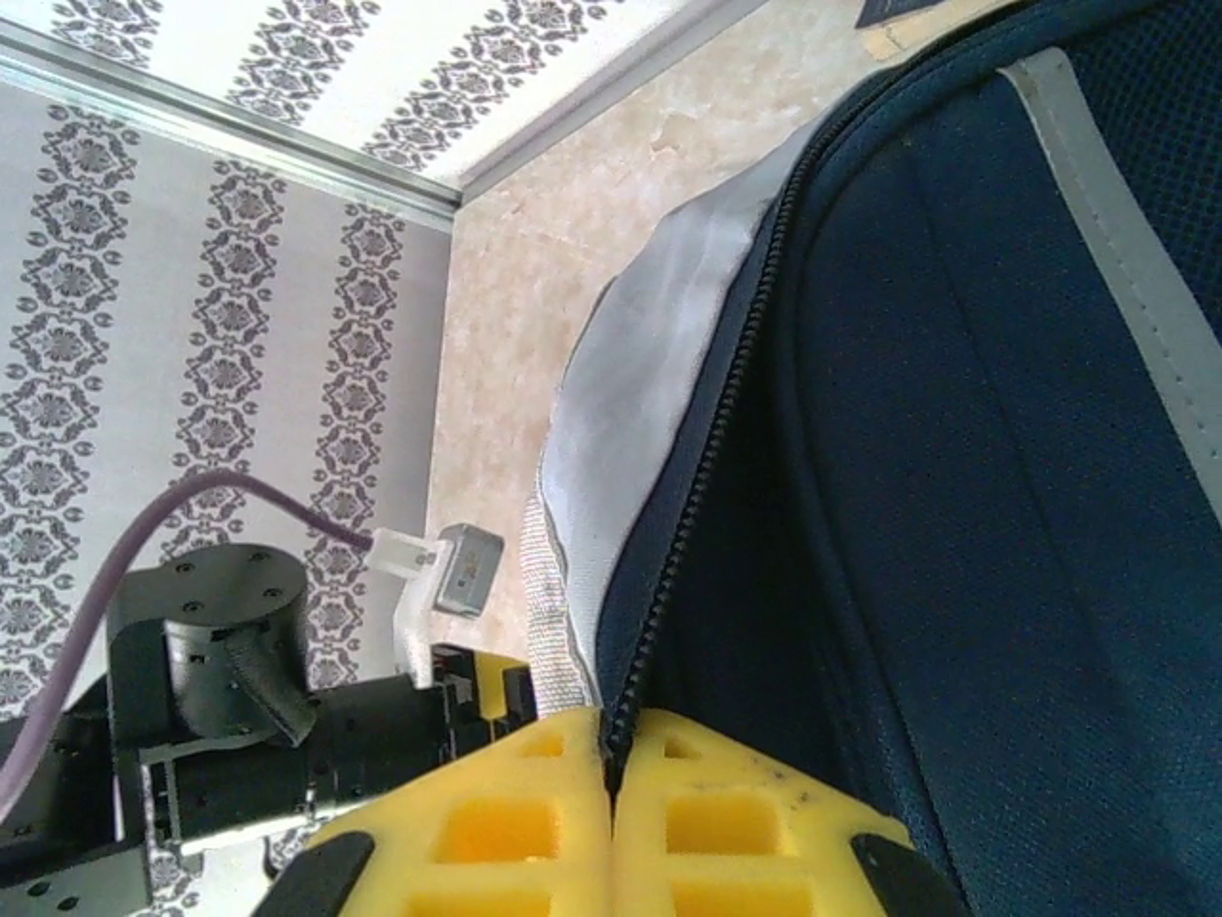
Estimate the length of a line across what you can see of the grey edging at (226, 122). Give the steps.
True size: about 4.6 cm
Opposite edges: (216, 151), (232, 106)
Size in the image = sqrt((232 - 216)^2 + (151 - 106)^2) = 48 px
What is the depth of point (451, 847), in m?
0.068
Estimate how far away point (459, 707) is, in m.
0.332
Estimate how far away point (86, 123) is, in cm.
68.3
